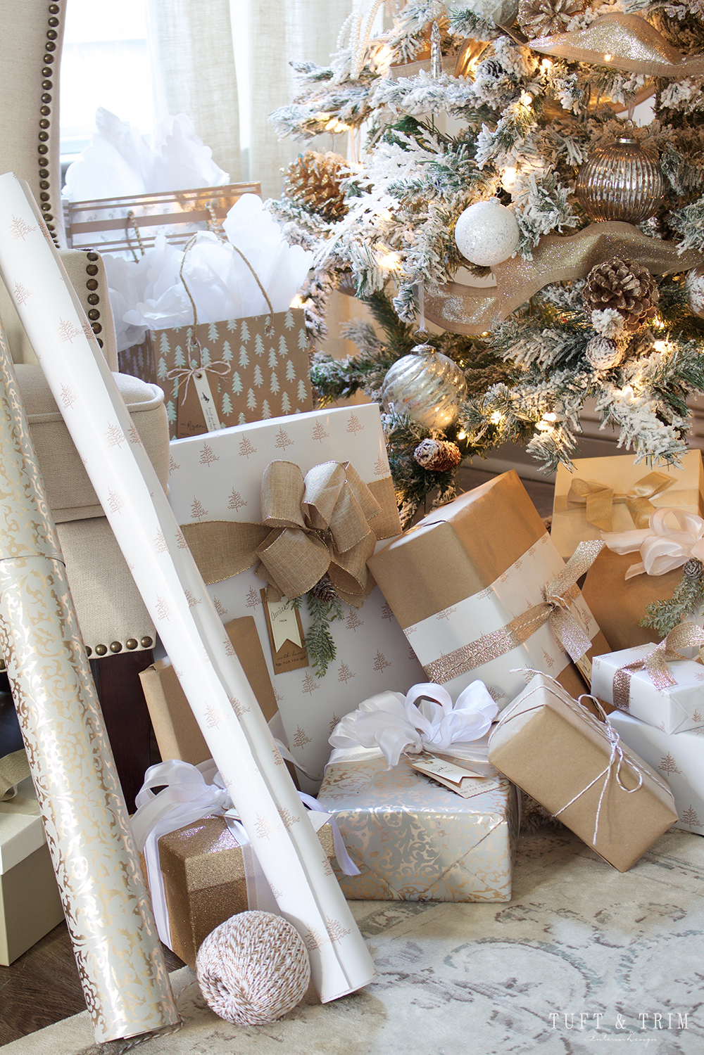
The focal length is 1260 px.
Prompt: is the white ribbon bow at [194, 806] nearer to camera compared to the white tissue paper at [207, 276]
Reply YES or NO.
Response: YES

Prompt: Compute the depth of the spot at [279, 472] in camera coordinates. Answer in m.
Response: 1.246 m

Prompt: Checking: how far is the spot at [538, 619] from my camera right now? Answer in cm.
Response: 130.9 cm

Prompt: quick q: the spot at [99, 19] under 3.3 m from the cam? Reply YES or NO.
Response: YES

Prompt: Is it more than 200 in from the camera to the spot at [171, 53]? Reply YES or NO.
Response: NO

